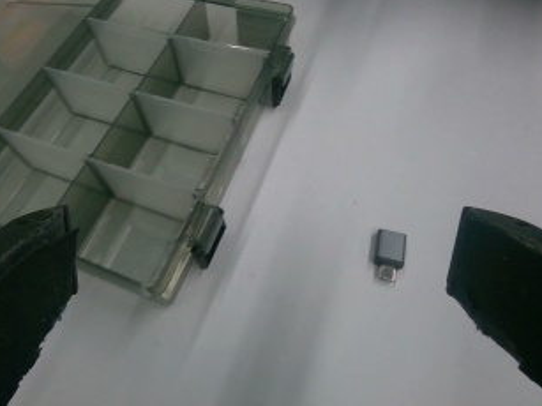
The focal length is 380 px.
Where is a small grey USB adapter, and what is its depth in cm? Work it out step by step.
Pixel: (391, 240)
Opposite edges: (386, 281), (392, 232)
Apparent size = sqrt((392 - 386)^2 + (281 - 232)^2) = 49 px
Physical size: about 2.6 cm
Distance from the camera = focal length * physical size / apparent size = 380 * 2.6 / 49 = 20.2 cm
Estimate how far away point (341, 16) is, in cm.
29.8
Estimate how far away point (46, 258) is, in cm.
7.6
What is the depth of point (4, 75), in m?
0.289
